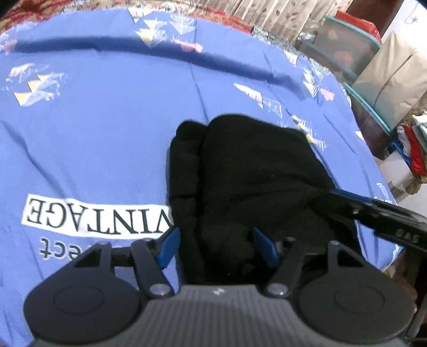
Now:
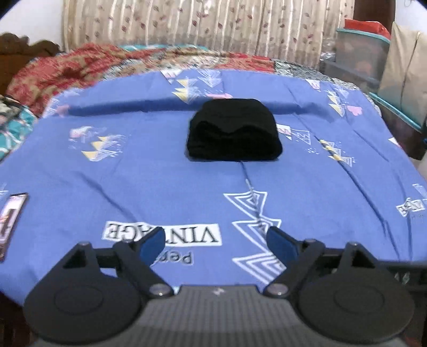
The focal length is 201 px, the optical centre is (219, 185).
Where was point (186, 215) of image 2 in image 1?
[132, 192]
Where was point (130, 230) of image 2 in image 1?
[56, 210]
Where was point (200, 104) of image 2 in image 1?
[164, 50]
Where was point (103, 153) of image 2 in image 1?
[38, 96]
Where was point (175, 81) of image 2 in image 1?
[141, 20]
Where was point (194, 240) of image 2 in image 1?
[145, 230]
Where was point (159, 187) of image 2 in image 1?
[100, 145]
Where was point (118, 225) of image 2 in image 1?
[41, 202]
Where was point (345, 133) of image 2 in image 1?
[315, 114]
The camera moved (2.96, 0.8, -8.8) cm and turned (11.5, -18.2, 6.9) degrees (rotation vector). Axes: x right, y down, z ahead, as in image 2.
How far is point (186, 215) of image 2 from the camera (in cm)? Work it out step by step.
Match in image 1: (132, 192)
Lens distortion: too large to triangulate
Depth ~ 30.0 cm
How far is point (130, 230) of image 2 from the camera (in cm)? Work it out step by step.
Match in image 1: (56, 210)
Lens distortion: too large to triangulate
Depth ~ 26.6 cm
